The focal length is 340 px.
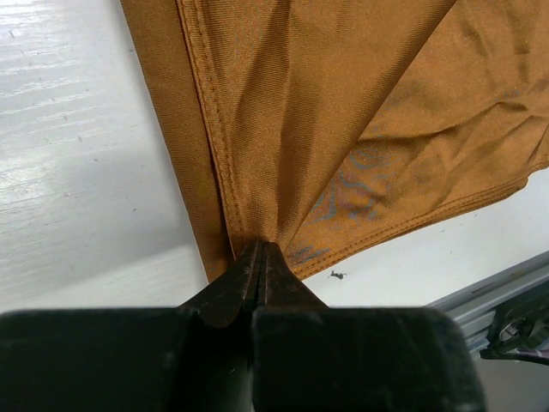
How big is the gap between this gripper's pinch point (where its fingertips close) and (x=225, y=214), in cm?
2.3

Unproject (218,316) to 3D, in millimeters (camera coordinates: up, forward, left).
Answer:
(-22, 70, 12)

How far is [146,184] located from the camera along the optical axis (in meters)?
0.141

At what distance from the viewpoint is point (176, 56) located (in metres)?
0.119

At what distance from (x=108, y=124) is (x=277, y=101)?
6.7 cm

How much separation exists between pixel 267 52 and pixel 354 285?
0.523 feet

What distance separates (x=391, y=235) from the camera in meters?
0.212

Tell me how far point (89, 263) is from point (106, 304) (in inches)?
1.02

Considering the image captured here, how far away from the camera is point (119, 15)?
0.111 m

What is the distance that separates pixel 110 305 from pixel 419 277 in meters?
0.210

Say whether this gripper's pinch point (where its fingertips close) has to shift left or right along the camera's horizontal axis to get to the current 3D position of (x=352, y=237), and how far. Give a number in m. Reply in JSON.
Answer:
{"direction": "right", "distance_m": 0.050}

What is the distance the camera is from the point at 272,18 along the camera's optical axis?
12.4cm

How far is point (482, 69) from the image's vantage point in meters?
0.180

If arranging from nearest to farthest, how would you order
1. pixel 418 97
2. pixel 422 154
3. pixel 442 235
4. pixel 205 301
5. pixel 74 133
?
pixel 205 301 < pixel 74 133 < pixel 418 97 < pixel 422 154 < pixel 442 235

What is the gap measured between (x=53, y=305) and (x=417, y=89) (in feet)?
0.666

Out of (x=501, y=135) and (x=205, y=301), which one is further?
(x=501, y=135)

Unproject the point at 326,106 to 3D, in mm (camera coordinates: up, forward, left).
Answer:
(46, 148, -22)

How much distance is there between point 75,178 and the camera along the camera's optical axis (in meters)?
0.129

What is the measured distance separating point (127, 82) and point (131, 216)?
2.18 inches

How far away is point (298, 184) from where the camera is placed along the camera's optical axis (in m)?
0.158

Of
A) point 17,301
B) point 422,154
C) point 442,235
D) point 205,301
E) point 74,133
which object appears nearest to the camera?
point 205,301

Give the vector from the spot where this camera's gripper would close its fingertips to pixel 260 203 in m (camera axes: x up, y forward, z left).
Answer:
(0.019, 0.008, 0.002)

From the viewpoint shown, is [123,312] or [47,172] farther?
[47,172]

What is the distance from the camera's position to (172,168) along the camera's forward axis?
142 millimetres

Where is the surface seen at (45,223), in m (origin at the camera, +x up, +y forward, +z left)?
(-0.005, 0.133, 0.093)

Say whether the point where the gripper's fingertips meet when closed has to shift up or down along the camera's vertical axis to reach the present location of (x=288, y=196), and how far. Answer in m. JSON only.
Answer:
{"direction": "up", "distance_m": 0.023}

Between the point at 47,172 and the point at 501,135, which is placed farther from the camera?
the point at 501,135
